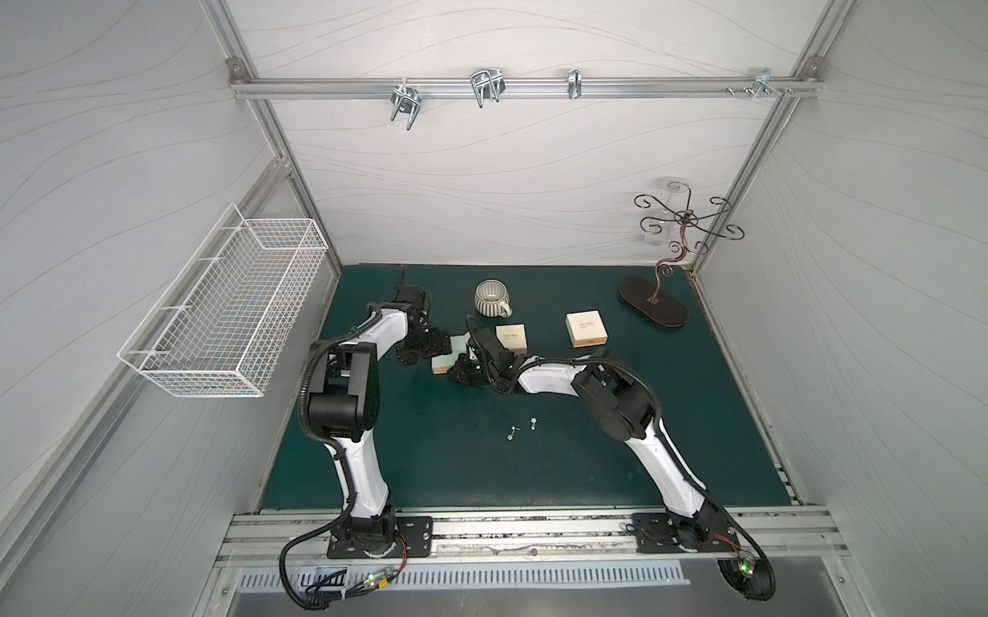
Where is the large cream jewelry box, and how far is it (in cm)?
(585, 329), 104.8 cm
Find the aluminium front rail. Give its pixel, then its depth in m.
(464, 536), 0.760 m
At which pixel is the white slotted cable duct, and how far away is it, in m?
(544, 575), 0.714 m
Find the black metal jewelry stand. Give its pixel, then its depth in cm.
(643, 295), 113.6 cm
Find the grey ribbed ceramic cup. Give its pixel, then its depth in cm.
(495, 302), 105.5 cm
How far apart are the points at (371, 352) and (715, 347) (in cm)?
95.2
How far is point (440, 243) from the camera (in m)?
1.237
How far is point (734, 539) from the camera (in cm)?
74.4
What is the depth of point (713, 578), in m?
0.714
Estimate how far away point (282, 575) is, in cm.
67.9
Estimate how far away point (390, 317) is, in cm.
68.5
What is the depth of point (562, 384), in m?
0.649
